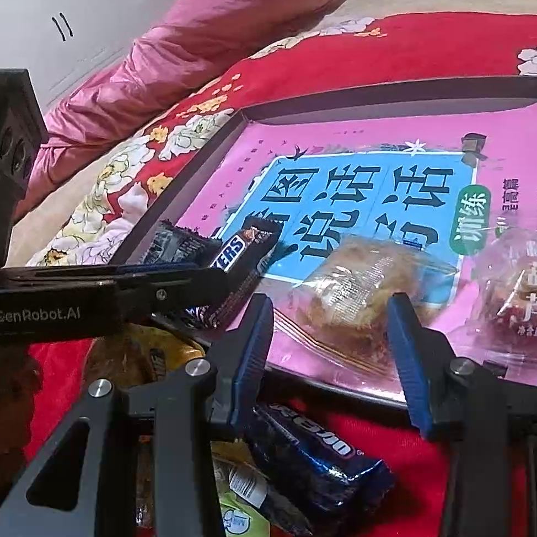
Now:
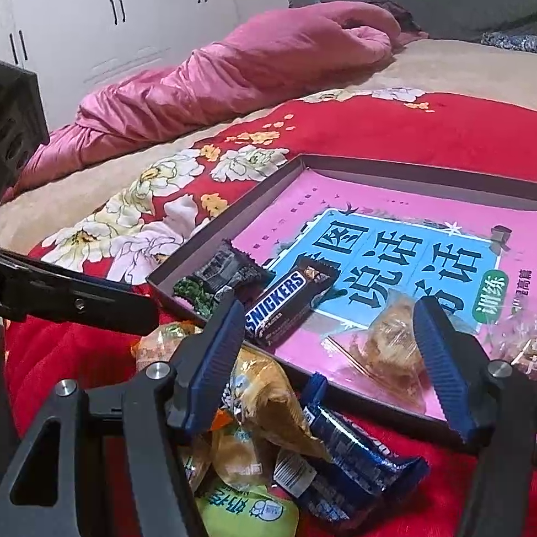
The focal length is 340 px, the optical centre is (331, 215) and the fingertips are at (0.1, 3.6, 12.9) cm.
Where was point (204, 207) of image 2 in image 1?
[151, 190]
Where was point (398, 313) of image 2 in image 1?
[342, 259]
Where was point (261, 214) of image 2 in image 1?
[207, 181]
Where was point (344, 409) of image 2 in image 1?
[292, 397]
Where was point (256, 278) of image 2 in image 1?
[200, 251]
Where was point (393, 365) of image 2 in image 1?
[344, 326]
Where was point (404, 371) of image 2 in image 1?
[359, 332]
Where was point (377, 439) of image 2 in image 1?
[333, 434]
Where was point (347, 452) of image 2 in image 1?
[288, 459]
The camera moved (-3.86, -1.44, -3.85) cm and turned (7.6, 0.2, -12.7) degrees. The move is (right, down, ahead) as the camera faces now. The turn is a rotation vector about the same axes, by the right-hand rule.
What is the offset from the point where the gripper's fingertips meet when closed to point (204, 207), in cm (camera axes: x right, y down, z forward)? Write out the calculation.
In image 1: (151, 190)
Lens distortion: too large to triangulate
Depth ≈ 34.0 cm
Right of the camera ≈ -13.3 cm
Down from the camera ≈ -0.8 cm
Offset = (right, down, depth) - fingertips = (-13.3, -0.8, 34.0) - (0.1, 3.6, 12.9) = (-13.4, -4.4, 21.1) cm
If I closed now, would that point be between the fingertips? no
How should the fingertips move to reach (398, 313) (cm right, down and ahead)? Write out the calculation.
In image 1: (342, 259)
Lens distortion: small
Corrected for the turn = (342, 259) rotated by (-7.6, -0.2, 12.7) degrees = (326, 307)
Parallax in x = 326 - 398 = -72 px
Pixels from centre = 326 - 331 = -5 px
Depth = (focal length * move right - pixels from centre * move ahead) / parallax = (340 * (-3.86) - (-5) * (-3.85)) / (-72) = (-1312.4 - 19.25) / (-72) = -1331.65 / (-72) = 18.5 cm
Right of the camera ≈ 3.8 cm
Down from the camera ≈ 5.6 cm
Offset = (right, down, depth) - fingertips = (3.8, 5.6, 18.5) - (0.1, 3.6, 12.9) = (3.7, 2.0, 5.6) cm
If I closed now, would that point be between the fingertips? no
